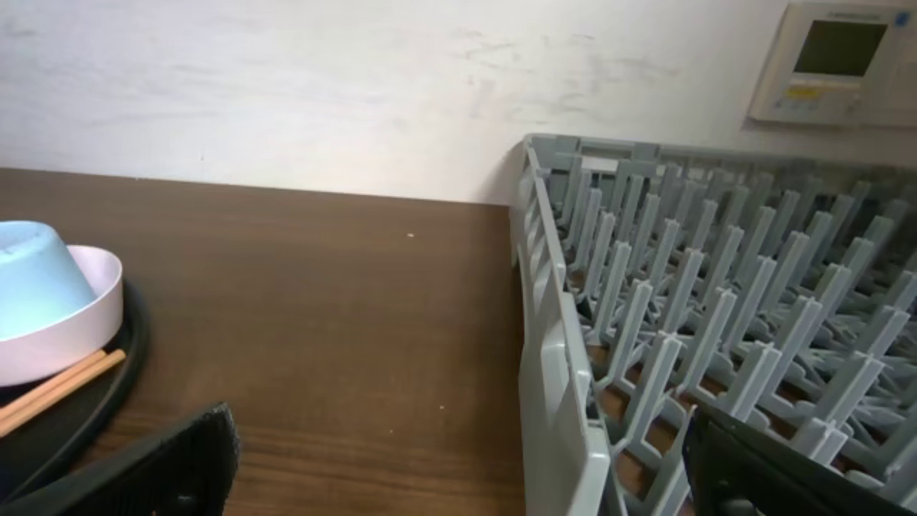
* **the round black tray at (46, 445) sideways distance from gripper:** Left 24.3 cm
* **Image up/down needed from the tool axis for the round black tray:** Down
